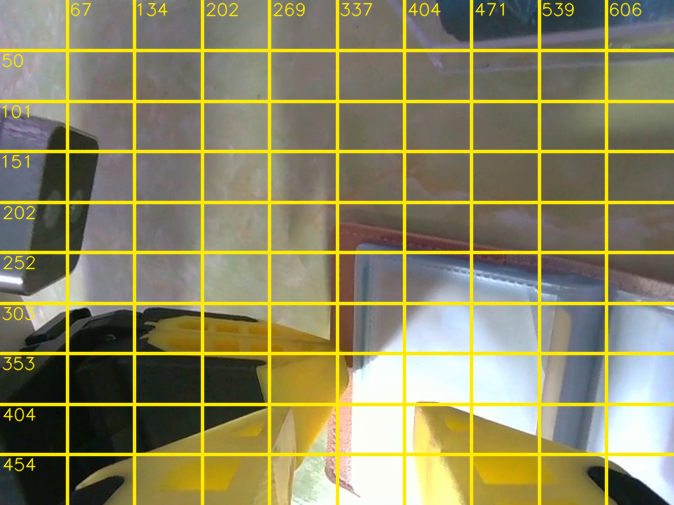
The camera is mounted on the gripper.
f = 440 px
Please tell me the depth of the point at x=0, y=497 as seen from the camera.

Looks like 0.089 m.

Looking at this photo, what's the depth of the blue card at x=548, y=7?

Somewhere near 0.090 m.

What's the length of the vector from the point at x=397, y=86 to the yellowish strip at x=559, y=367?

The distance is about 0.089 m.

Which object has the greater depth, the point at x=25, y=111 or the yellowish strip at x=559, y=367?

The point at x=25, y=111 is farther.

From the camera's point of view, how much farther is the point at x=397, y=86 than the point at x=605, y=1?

Close to 0.047 m.

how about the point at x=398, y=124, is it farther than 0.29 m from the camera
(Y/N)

N

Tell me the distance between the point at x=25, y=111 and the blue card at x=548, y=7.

Around 0.390 m, point to point.

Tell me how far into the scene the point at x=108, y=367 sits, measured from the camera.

The camera is 0.115 m from the point at x=108, y=367.

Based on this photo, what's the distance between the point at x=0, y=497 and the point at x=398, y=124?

Approximately 0.131 m.

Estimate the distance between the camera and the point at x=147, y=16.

Roughly 0.211 m from the viewpoint.

